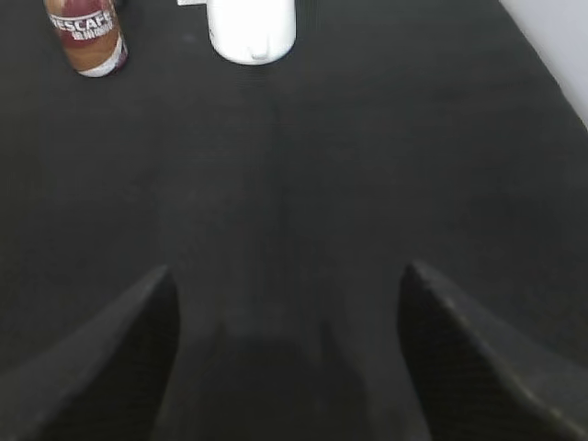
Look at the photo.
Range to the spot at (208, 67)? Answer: About 439 millimeters.
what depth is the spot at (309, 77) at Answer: About 427 millimeters.
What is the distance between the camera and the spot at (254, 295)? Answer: About 292 millimeters.
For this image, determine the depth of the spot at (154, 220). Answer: About 330 millimeters.
